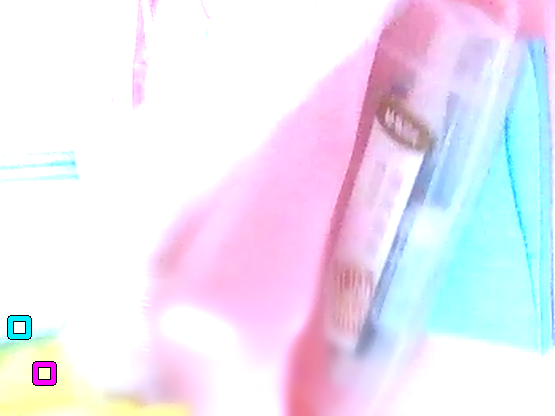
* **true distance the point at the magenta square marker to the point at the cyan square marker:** 75.5 centimeters
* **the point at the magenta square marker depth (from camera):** 13.9 centimeters
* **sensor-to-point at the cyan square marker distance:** 83.4 centimeters
